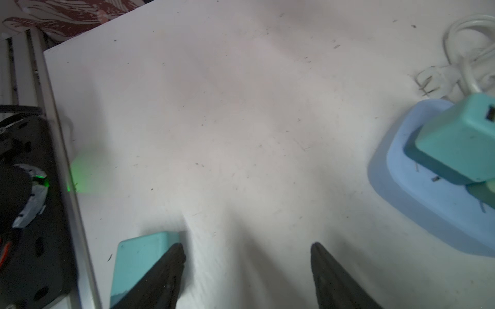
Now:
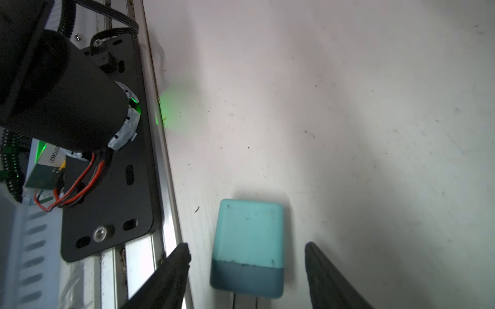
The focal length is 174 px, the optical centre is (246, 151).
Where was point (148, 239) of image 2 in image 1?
[65, 299]
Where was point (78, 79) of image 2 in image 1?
moved
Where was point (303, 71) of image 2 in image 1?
[191, 115]
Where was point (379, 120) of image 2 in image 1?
[248, 140]
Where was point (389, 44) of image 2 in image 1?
[252, 81]
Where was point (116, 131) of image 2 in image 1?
[20, 210]
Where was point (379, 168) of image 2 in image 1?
[251, 177]
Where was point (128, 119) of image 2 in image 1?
[32, 196]
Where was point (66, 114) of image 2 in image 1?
moved
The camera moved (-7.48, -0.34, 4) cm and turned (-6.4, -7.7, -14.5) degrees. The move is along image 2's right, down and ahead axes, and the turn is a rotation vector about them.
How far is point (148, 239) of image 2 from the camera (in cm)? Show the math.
In image 1: (65, 299)
Lens distortion: small, but non-square pixels can throw off triangulation
Depth ≈ 12.7 cm
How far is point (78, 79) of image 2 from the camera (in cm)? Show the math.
In image 1: it moved, so can't triangulate
Depth ≈ 10.4 cm
